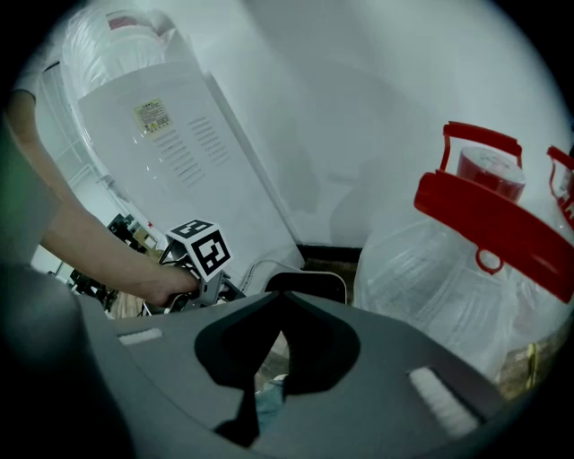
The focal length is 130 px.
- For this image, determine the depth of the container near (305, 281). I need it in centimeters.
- 40.4 cm
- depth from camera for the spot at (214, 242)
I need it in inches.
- 7.4 in
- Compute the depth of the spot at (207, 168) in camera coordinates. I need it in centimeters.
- 25.2 cm
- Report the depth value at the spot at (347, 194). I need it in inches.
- 13.2 in
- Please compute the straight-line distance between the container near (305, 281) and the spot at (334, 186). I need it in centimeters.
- 29.5 cm
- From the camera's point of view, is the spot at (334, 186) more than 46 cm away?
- no
